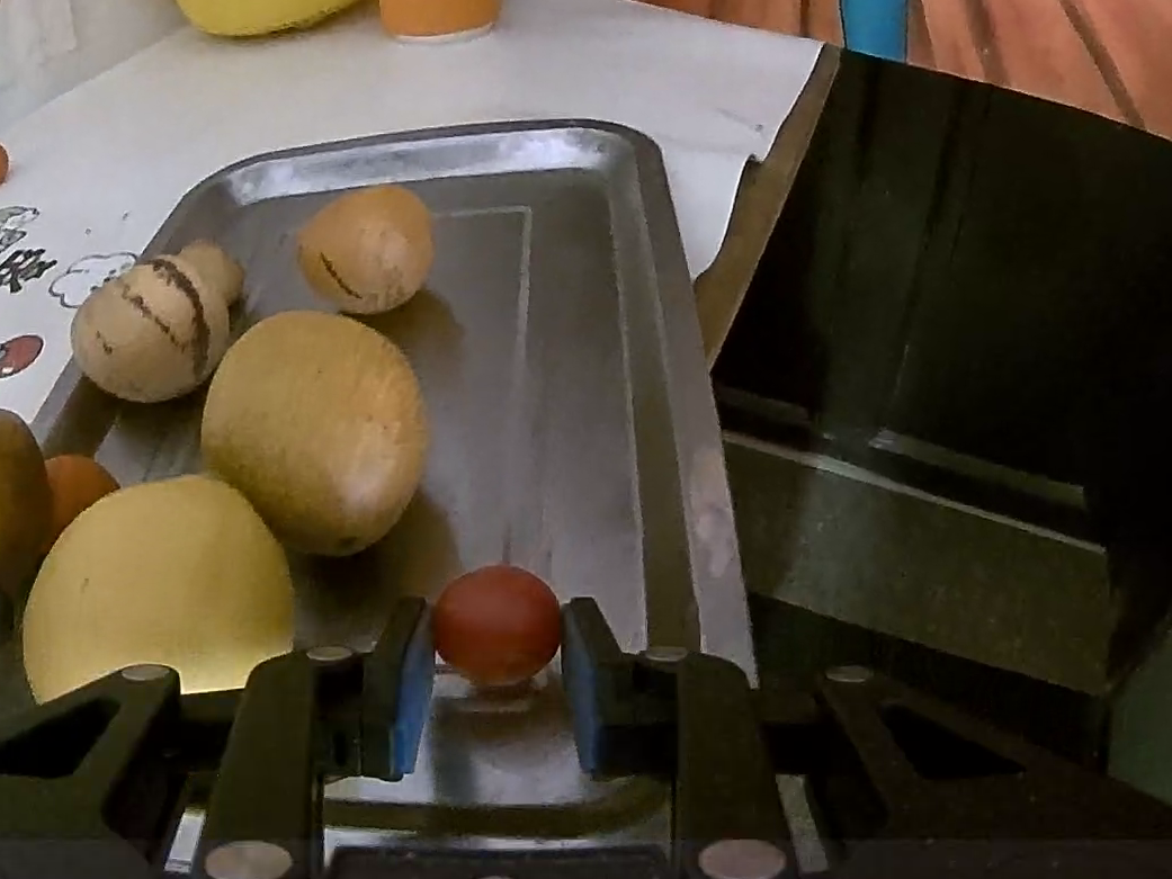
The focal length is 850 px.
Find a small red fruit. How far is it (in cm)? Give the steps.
Pixel: (497, 625)
Edges: (453, 580), (542, 672)
Apparent span = √((542 - 453)² + (672 - 580)²) = 128 px
Physical span ≈ 2.2 cm
Distance = focal length · physical span / apparent span = 850 · 2.2 / 128 = 14.6 cm
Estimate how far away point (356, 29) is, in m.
0.539
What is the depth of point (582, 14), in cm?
53.1
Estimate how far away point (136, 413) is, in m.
0.261
